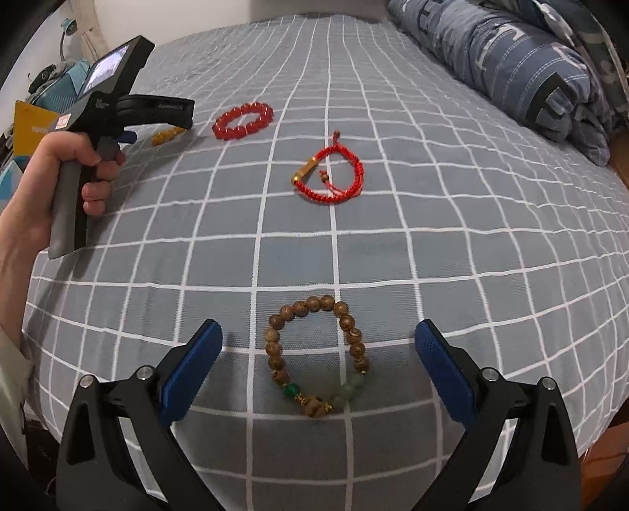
Next, the distance between the spot at (x=402, y=382) and the spot at (x=489, y=220).
A) 12.5 inches B) 5.7 inches
Answer: B
does the camera sit more than 3 inches from the spot at (x=320, y=396)
A) Yes B) No
Answer: A
what is distance of the spot at (x=402, y=382) to the camera
A) 4.3 inches B) 2.2 inches C) 1.1 inches D) 8.7 inches
Answer: A
Okay, the spot at (x=372, y=86) versus the spot at (x=429, y=204): which one's closer to the camera?
A) the spot at (x=429, y=204) B) the spot at (x=372, y=86)
Answer: A
Not the pixel distance, the real one: how far is the spot at (x=199, y=73) from the spot at (x=320, y=396)?
A) 50.5 inches B) 26.6 inches
Answer: B
Depth check: is the spot at (x=266, y=151) in front of the spot at (x=199, y=73) from the camera's point of view?
A) Yes B) No
Answer: A
